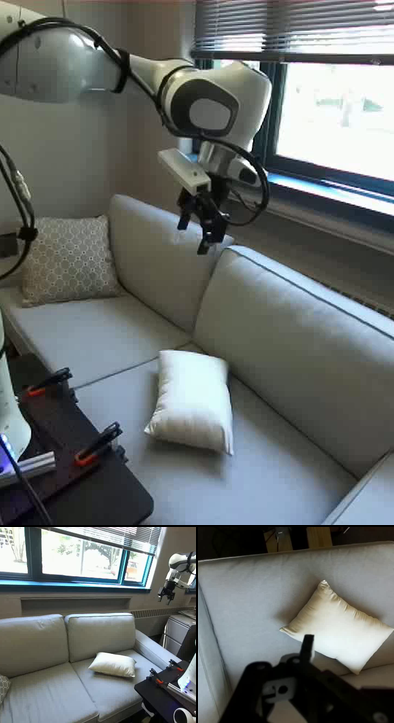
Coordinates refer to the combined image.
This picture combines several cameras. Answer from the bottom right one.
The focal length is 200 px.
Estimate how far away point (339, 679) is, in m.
0.093
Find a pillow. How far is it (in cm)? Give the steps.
Location: (338, 627)
Endpoints: (304, 606), (373, 654)
Apparent size = √((373 - 304)² + (654 - 606)²) = 84 px
Real size ≈ 36.8 cm
Distance from the camera = focal length · real size / apparent size = 200 · 36.8 / 84 = 87.6 cm
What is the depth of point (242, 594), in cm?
82.2
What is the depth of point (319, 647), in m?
0.810
